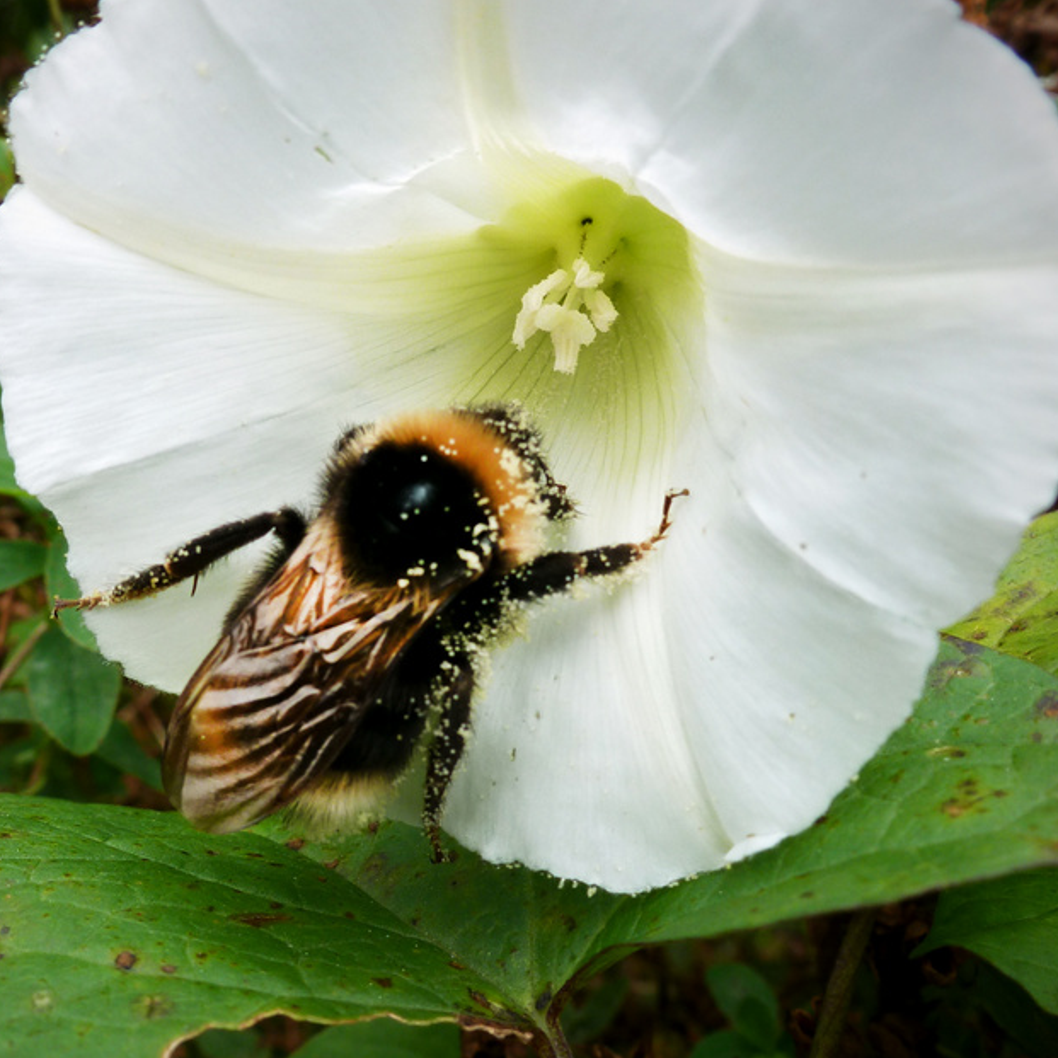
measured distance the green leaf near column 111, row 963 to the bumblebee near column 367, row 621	2 centimetres
